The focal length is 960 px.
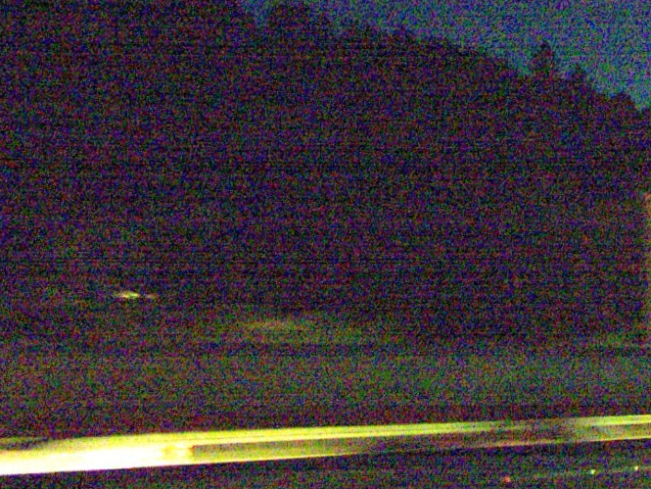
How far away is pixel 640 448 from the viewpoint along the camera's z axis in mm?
3063

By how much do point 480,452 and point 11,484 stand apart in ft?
4.32

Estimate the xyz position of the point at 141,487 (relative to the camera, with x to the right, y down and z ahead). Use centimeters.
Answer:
(-44, 57, 237)

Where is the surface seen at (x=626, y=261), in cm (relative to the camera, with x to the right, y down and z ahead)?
(2027, 105, 6324)

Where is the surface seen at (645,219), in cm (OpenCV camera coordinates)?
(1866, -145, 5485)

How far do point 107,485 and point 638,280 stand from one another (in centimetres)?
6082

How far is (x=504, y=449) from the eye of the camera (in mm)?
2881

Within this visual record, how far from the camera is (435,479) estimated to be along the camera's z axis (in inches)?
105

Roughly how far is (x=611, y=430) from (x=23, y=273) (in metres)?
77.2

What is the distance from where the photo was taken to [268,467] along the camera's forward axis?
254 centimetres

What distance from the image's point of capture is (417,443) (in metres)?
2.84

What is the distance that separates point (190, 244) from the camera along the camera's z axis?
81.7 meters

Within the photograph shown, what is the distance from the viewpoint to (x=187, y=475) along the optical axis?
8.03ft

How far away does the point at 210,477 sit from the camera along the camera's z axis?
2406mm

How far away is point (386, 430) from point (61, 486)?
1.20 meters

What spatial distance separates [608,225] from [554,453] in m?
60.4

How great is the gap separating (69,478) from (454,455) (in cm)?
109

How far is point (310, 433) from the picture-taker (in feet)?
10.2
